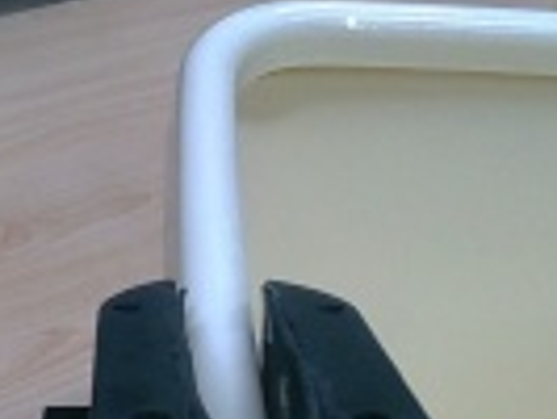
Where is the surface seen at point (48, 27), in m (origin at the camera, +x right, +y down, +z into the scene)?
(-0.122, -0.096, 0.480)

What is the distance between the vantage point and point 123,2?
0.507 meters

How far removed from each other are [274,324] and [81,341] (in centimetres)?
22.6

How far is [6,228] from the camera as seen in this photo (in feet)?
1.157

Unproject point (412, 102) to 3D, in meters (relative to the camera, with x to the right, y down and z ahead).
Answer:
(0.025, -0.020, 0.188)

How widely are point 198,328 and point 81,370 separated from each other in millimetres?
205

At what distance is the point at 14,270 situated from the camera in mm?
335

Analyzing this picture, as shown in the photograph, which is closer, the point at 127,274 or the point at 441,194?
the point at 441,194

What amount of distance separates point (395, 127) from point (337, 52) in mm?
22

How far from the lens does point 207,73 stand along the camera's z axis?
0.158 meters

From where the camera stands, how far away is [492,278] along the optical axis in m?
0.213

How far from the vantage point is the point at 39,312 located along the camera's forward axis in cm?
31.9

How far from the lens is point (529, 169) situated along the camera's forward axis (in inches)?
7.95

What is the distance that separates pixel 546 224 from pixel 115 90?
0.893 ft

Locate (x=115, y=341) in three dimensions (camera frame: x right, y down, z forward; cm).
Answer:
(-1.7, 1.3, 9.0)

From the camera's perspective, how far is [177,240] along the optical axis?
0.124 metres

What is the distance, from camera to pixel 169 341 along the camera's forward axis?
0.090m

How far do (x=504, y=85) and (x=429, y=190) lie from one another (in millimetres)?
25

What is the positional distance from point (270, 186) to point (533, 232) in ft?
0.202
